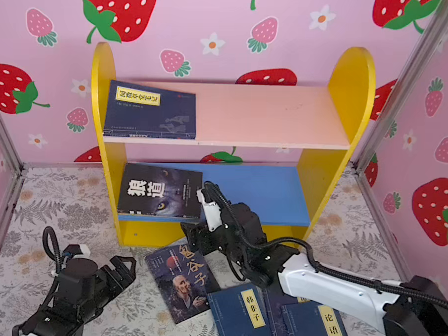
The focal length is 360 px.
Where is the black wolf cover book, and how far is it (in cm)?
(145, 190), 94.1 cm
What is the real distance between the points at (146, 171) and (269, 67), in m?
0.459
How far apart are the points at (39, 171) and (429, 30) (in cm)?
119.2
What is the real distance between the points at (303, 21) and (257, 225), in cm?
59.7
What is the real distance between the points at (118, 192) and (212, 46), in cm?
46.5
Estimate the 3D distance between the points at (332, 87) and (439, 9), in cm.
36.5
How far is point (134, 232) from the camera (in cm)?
105.3
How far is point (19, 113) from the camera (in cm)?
111.9
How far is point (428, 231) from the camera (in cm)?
95.9
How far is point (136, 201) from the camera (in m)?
0.922
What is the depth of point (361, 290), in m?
0.509
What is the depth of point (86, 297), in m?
0.652
